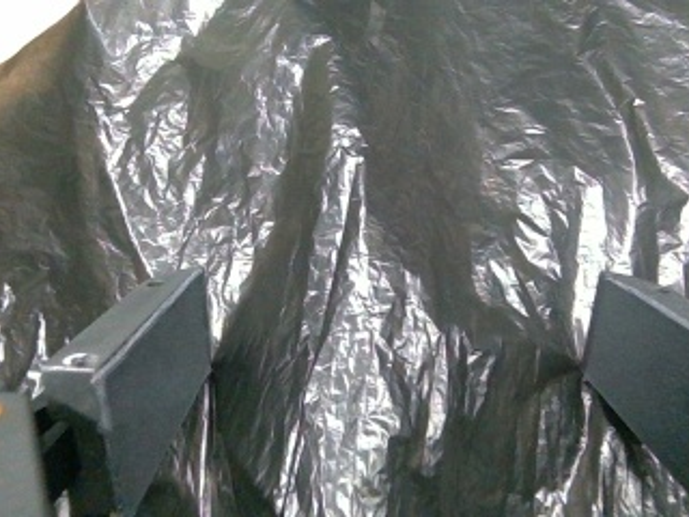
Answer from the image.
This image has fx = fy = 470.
The camera is separated from the spot at <573, 220> by 13 centimeters.
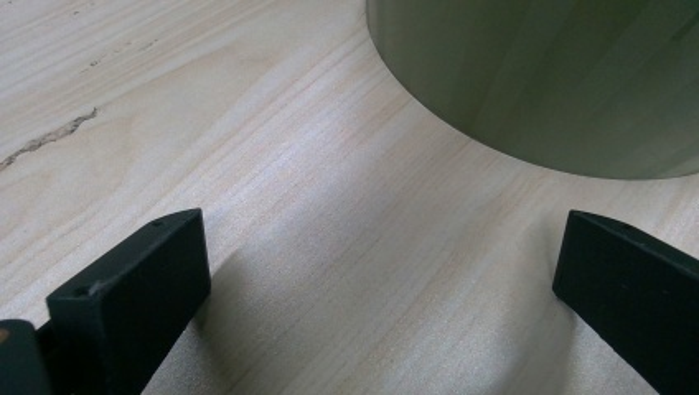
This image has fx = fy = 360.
The camera is separated from the spot at <638, 139> by 9 centimeters.
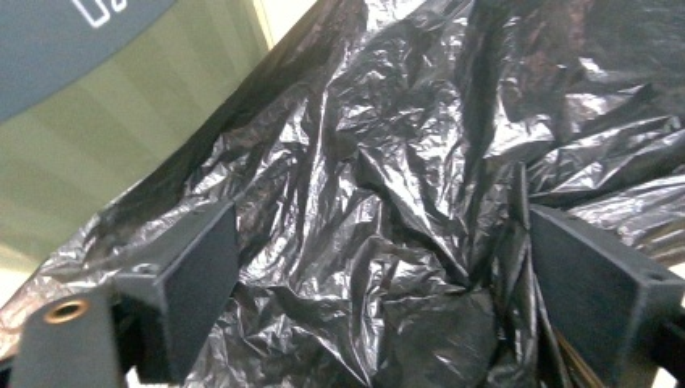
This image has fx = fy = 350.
The camera is separated from the spot at <152, 295> by 6 centimeters.
